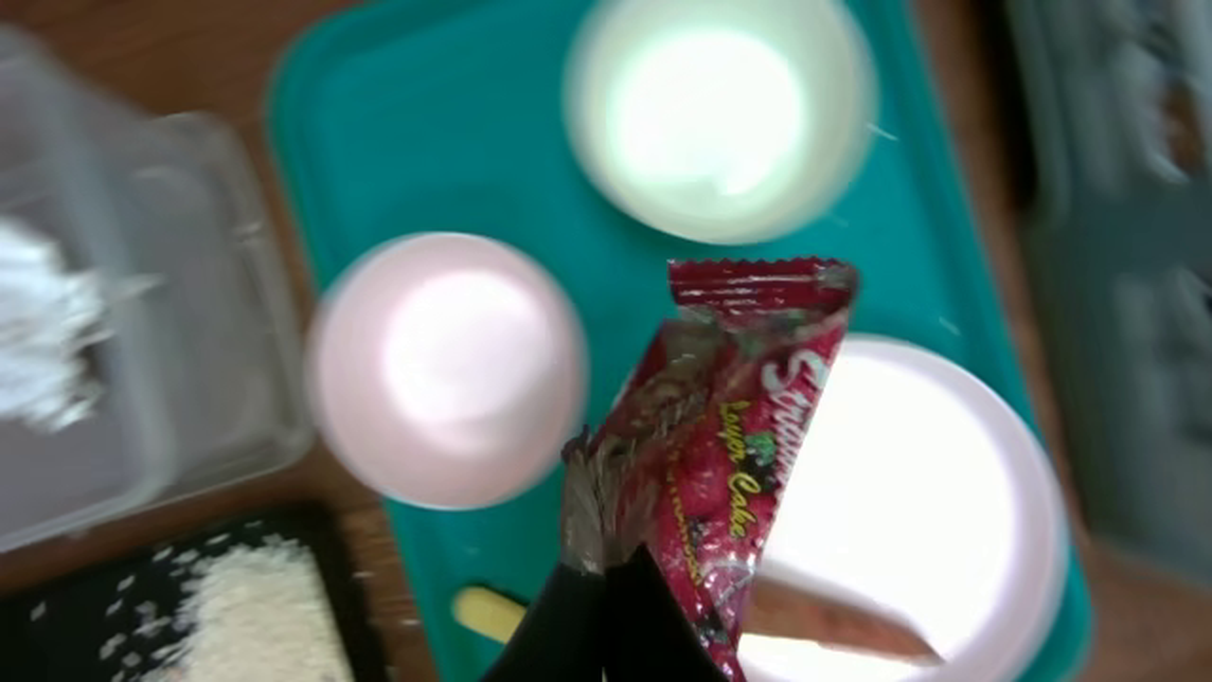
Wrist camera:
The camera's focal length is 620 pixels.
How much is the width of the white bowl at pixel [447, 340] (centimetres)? 12.1 centimetres
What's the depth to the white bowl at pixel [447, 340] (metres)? 0.307 metres
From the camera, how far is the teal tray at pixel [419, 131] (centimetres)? 31.1 centimetres
